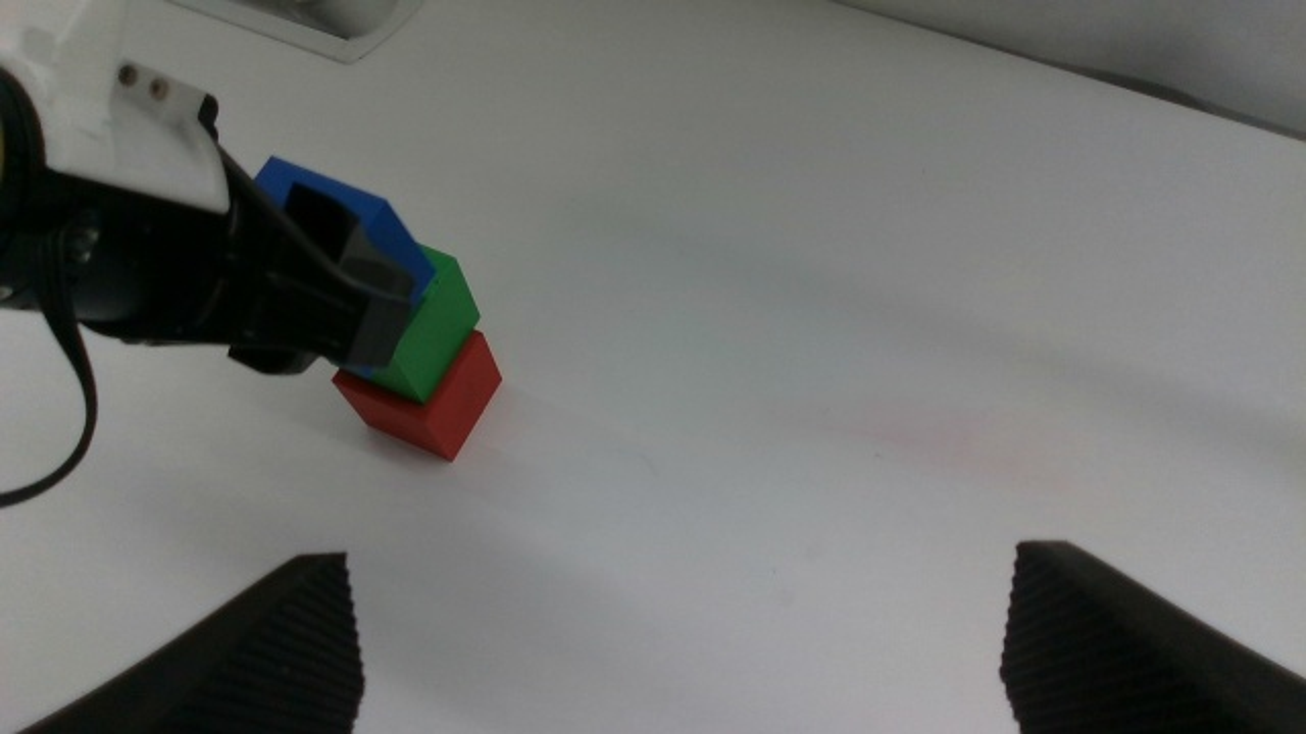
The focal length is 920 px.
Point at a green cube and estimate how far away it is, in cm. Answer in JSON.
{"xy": [431, 325], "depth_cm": 40.0}
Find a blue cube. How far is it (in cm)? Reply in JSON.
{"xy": [382, 221], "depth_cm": 33.9}
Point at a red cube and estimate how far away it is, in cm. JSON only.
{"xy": [425, 398], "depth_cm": 42.0}
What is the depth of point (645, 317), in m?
0.487
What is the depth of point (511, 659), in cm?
40.7
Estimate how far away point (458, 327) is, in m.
0.421
